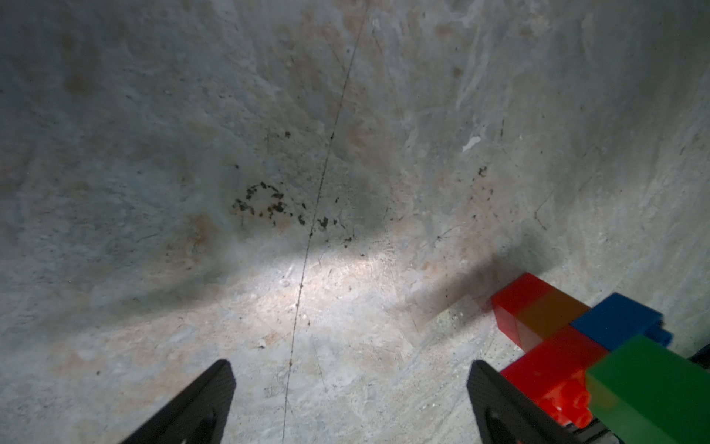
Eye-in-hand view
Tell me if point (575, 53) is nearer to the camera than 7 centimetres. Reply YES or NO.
NO
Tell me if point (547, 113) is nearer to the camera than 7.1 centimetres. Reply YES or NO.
NO
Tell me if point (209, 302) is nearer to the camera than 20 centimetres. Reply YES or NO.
YES
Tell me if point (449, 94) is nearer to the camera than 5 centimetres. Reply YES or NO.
NO
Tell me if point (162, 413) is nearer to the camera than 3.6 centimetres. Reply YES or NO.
NO
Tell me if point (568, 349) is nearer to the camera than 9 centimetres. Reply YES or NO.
NO
